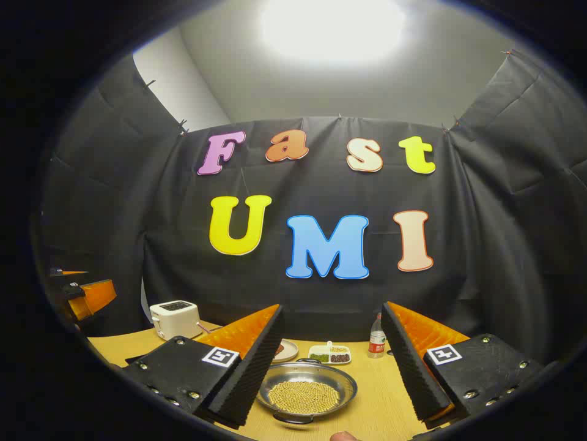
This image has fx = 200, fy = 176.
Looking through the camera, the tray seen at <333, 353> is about 57.1 cm away.
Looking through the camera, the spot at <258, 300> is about 80.8 cm away.
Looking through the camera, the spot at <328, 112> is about 242.4 cm away.
